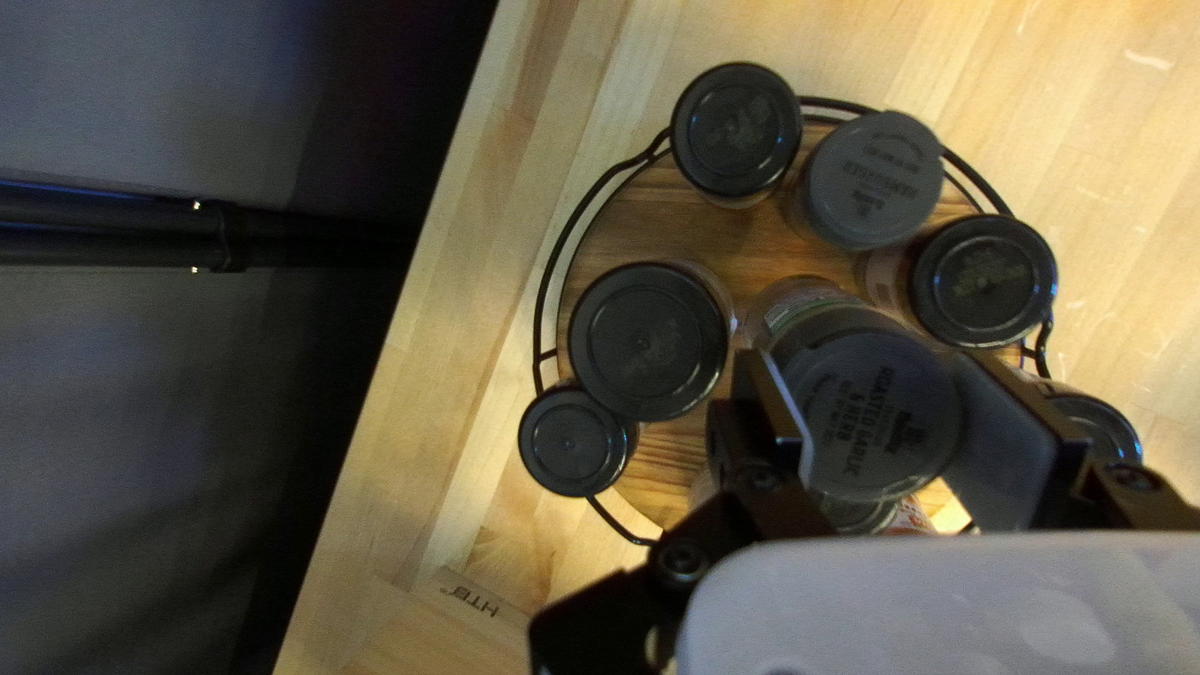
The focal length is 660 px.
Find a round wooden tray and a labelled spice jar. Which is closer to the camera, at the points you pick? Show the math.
Round wooden tray: at (656, 224), depth ~ 33.8 cm
Labelled spice jar: at (735, 118), depth ~ 22.1 cm
Compare the depths: 22.1 < 33.8
Answer: labelled spice jar
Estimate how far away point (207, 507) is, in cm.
55.7
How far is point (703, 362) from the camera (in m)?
0.218
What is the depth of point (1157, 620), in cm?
7.0
